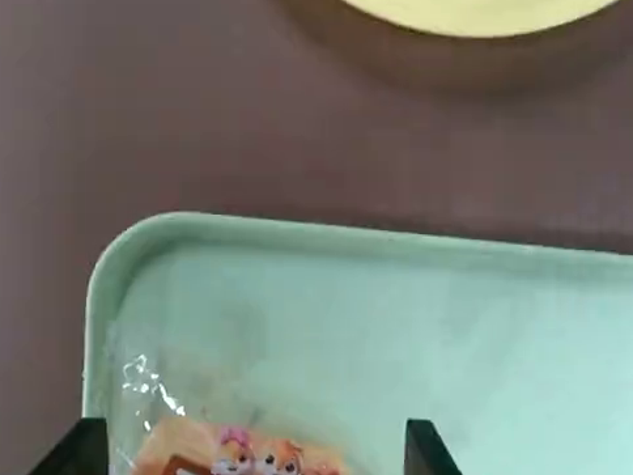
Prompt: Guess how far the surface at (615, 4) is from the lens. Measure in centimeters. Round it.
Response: 19 cm.

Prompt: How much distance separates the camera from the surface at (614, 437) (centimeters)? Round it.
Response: 20 cm from the camera.

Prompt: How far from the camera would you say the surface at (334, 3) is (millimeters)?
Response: It's 182 mm away.

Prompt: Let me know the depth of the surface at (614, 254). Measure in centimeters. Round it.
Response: Close to 20 cm.

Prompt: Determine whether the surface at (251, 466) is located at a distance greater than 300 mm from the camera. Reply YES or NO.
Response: NO

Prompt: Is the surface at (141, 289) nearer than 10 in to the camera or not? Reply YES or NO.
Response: YES

